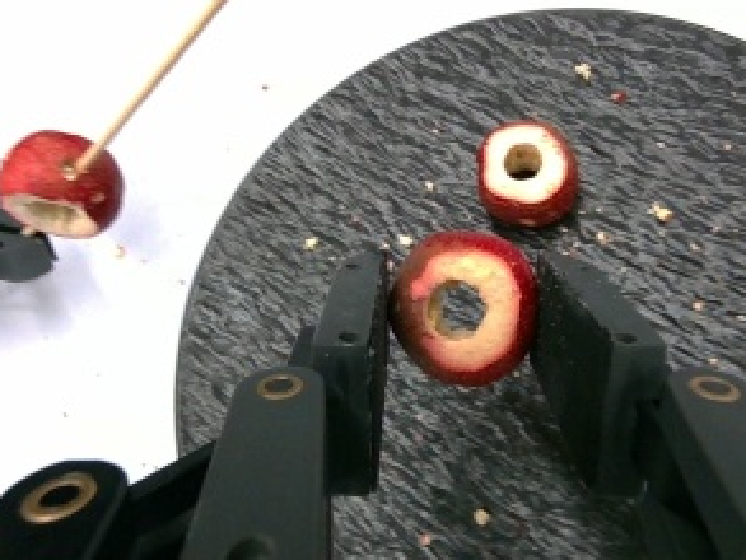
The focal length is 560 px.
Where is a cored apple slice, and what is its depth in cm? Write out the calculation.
Position in the image: (469, 357)
Endpoints: (463, 232), (463, 383)
Span in pixels = 383 - 232 = 151 px
Actual span ≈ 2.7 cm
Distance = focal length × actual span / span in pixels = 560 × 2.7 / 151 = 10.0 cm
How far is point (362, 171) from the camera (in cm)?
19.0
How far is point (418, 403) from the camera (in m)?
0.162
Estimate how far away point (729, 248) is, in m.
0.148
